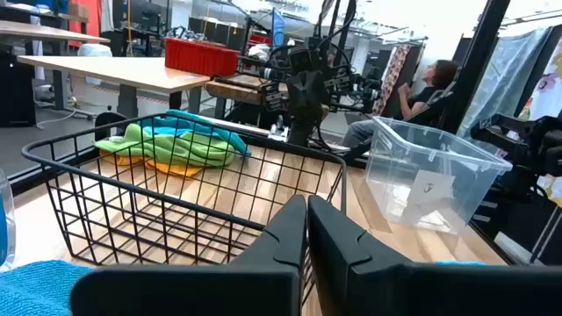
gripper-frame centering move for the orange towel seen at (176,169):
196 mm to the left, 129 mm down.
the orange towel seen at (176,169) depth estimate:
495 mm.
